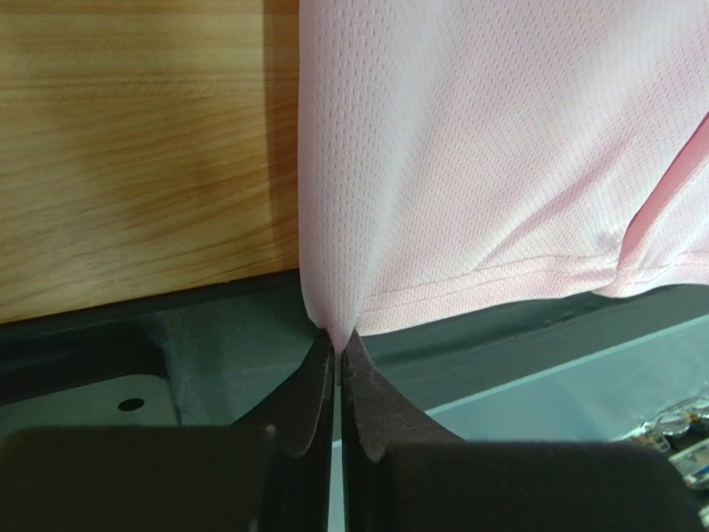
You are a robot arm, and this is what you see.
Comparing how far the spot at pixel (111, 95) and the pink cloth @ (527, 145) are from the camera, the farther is the pink cloth @ (527, 145).
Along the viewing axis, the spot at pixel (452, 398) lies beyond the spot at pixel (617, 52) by 4.8 inches.
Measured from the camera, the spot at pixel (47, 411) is 4.3 inches away.
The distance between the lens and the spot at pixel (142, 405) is 5.0 inches.
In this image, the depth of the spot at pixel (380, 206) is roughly 4.4 inches.
